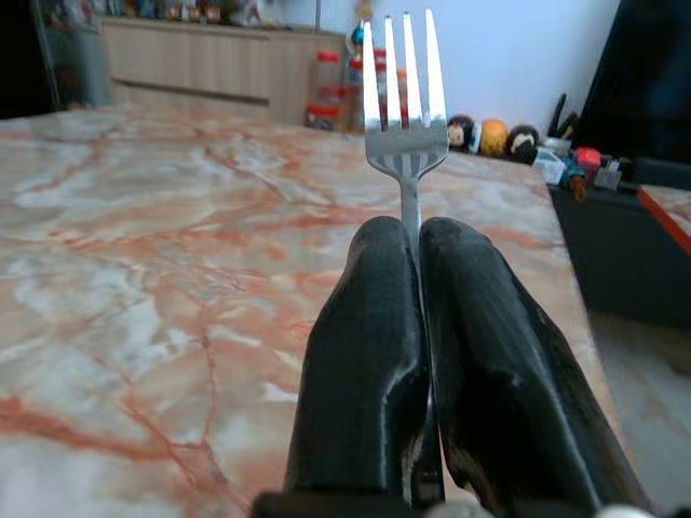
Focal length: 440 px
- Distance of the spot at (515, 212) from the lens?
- 51.4cm
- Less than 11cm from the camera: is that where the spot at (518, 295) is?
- Yes
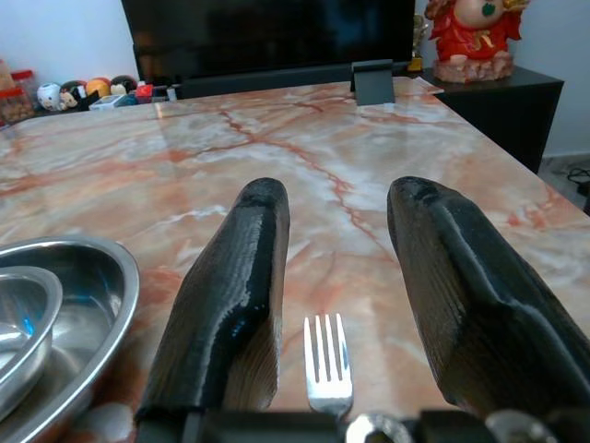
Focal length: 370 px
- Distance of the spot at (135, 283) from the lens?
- 20.3cm
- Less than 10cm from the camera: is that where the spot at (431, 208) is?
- Yes
